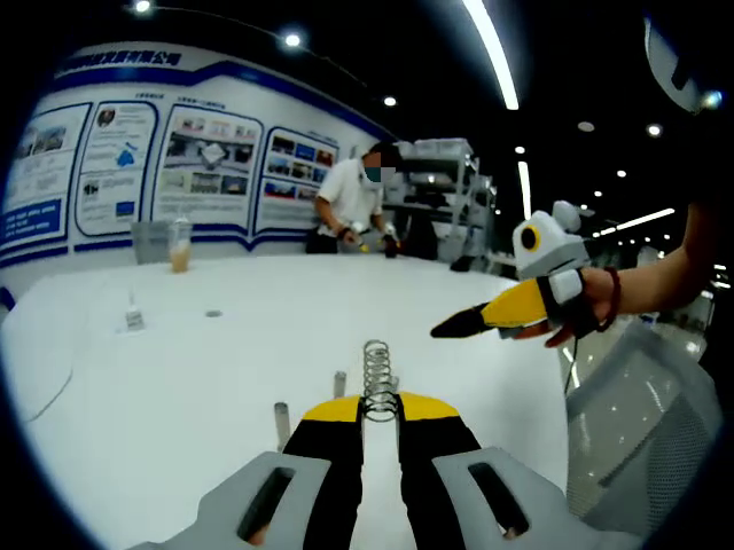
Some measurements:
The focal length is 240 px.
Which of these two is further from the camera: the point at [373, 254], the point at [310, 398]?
The point at [373, 254].

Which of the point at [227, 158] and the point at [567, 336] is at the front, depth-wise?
The point at [567, 336].

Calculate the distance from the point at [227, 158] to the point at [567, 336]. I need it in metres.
2.369 m.

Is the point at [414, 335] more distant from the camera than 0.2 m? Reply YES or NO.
YES.

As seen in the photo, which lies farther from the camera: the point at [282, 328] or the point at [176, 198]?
The point at [176, 198].

